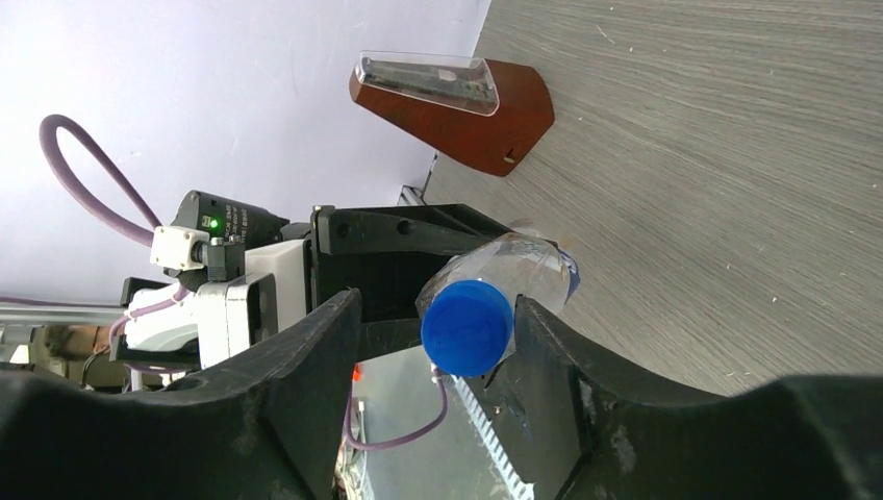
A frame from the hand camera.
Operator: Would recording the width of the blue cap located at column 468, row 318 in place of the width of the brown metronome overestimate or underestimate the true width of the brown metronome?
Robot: underestimate
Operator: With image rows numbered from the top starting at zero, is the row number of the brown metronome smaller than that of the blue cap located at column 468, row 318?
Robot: yes
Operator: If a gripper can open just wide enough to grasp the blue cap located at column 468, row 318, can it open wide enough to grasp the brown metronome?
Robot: no
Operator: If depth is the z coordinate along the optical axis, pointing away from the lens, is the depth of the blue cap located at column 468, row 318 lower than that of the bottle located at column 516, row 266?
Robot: yes
